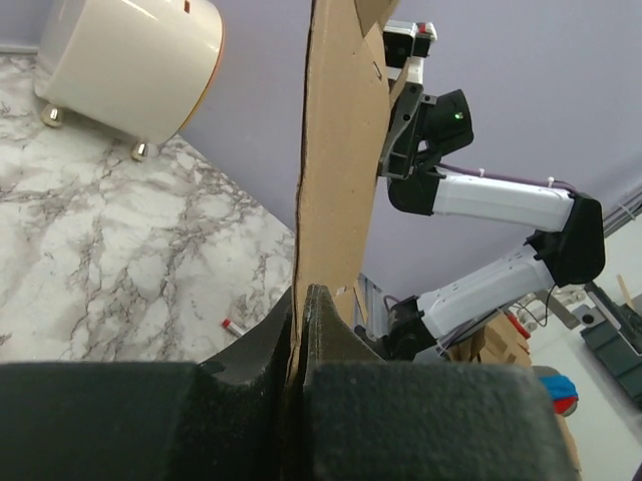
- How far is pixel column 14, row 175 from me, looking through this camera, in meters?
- 0.446 m, roughly.
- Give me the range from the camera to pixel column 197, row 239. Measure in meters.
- It's 0.604 m away.
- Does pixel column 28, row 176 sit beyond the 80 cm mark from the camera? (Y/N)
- N.
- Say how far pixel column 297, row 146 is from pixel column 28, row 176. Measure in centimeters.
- ~49.9 cm
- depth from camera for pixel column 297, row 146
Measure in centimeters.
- Around 84.2 cm.
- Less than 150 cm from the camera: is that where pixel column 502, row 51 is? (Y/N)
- Y.
